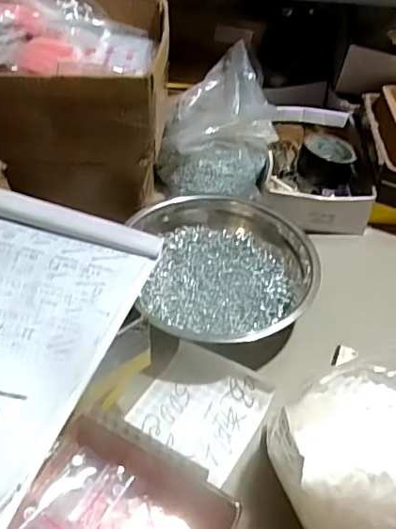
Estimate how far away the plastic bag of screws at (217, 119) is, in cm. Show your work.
Opposite edges: (241, 41), (241, 196)
Real size: about 24.0 cm
Size in pixels = 196 - 41 = 155 px
Focal length: about 550 px
Depth = focal length * real size / size in pixels = 550 * 24.0 / 155 = 85.2 cm
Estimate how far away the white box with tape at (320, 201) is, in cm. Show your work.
Opposite edges: (316, 107), (316, 233)
Real size: about 20.1 cm
Size in pixels = 233 - 107 = 126 px
Depth = focal length * real size / size in pixels = 550 * 20.1 / 126 = 87.7 cm
